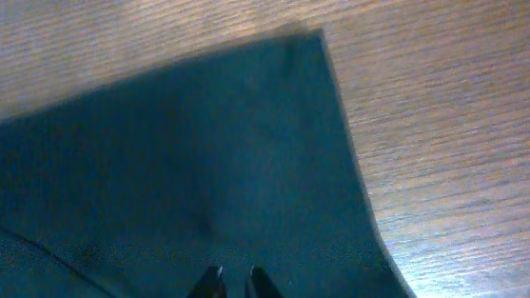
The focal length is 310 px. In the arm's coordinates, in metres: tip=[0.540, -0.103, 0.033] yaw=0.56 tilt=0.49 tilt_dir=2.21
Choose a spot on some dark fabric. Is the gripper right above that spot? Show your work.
Dark fabric: at (181, 174)
Where the gripper would land: (238, 255)
Gap right in the image: about -0.025 m
Gap up in the image: about 0.036 m
Image right, in the arm's axes = (cos(yaw), sin(yaw)) = (cos(0.56), sin(0.56)) = (0.847, 0.531)
Image up, in the arm's axes = (-sin(yaw), cos(yaw)) = (-0.531, 0.847)
Move = gap right * image right + gap up * image up = -0.025 * (0.847, 0.531) + 0.036 * (-0.531, 0.847) = (-0.040, 0.017) m
Target = tip + move = (0.540, -0.103) + (-0.040, 0.017) = (0.500, -0.086) m
Distance to move = sqrt((-0.040)^2 + 0.017^2) = 0.043 m
Lined up (within 0.02 m)? 0.043 >= 0.02, so no
